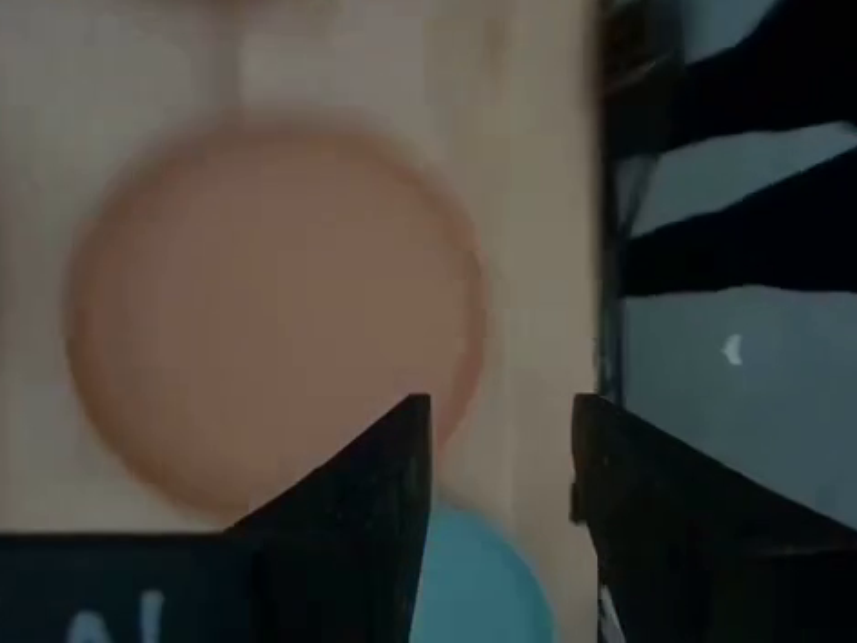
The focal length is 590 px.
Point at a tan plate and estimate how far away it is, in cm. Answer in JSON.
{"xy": [273, 316], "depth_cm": 27.8}
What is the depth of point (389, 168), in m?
0.300
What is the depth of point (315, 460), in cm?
28.6
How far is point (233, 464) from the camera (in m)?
0.270
